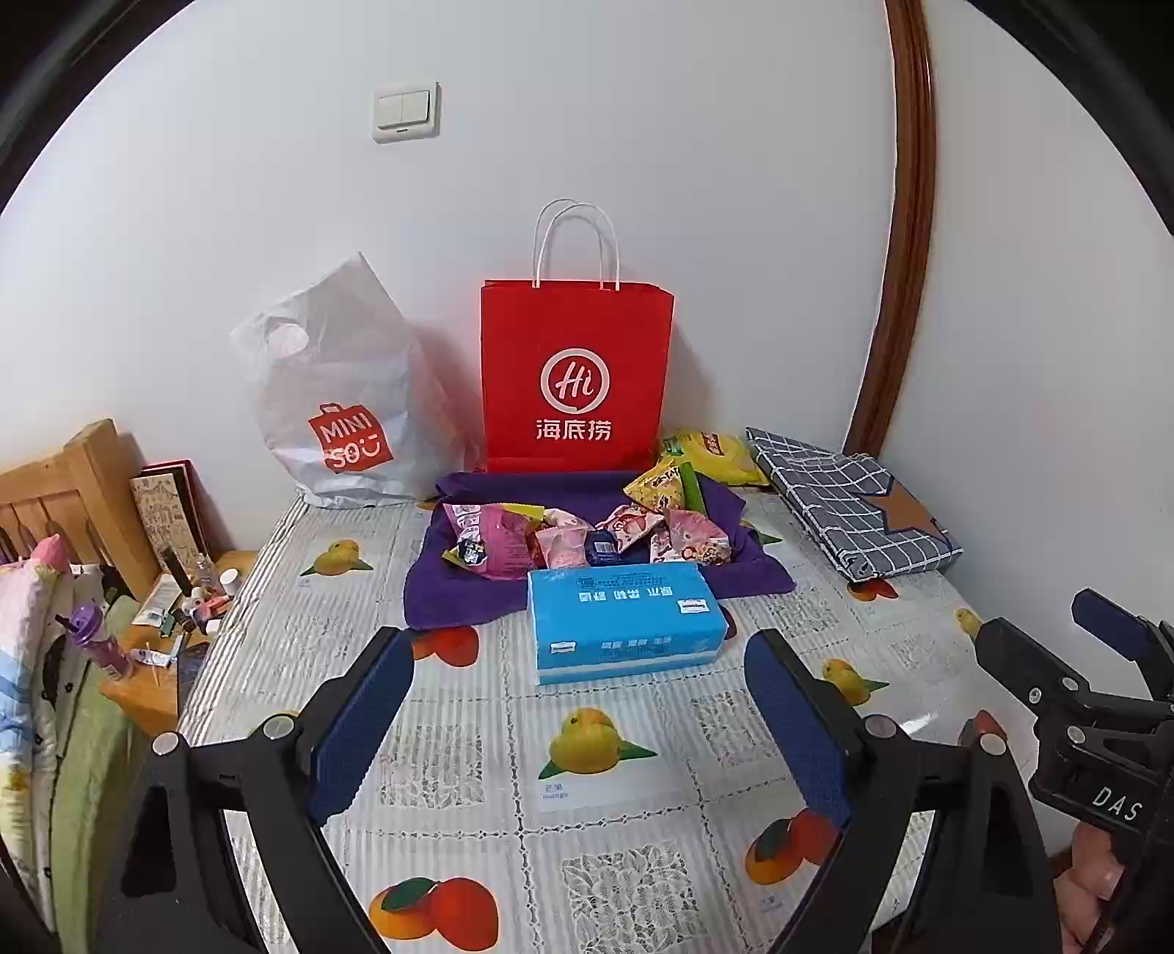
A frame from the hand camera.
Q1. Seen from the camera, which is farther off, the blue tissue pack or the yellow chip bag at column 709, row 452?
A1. the yellow chip bag

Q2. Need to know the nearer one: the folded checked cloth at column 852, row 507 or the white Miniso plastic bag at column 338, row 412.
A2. the white Miniso plastic bag

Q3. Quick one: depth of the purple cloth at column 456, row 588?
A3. 39.1 centimetres

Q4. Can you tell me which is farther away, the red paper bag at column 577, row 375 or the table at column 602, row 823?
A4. the red paper bag

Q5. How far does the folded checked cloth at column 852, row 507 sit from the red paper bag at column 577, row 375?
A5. 44.2 centimetres

